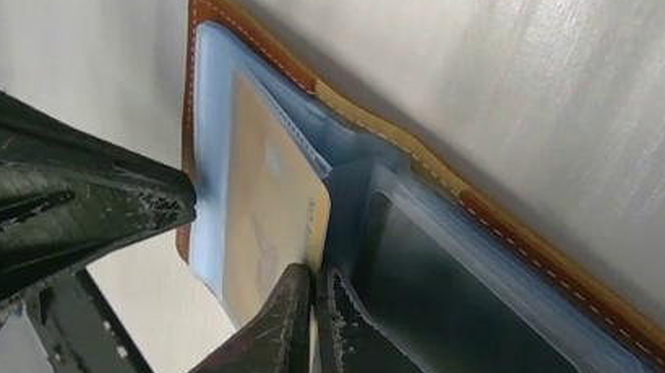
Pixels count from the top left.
(1) Sighting down the gripper, is the beige credit card within 0.024 metres of that line?
Solution: Yep.
(2) Please report the distance between the lens and the beige credit card. Measure in m.
Solution: 0.152 metres.
(3) Say the depth of the card holder near (500, 318). Measure in m.
Solution: 0.114 metres.
(4) Should the TCP slide left or right to align with the card holder near (500, 318)?
Solution: Right.
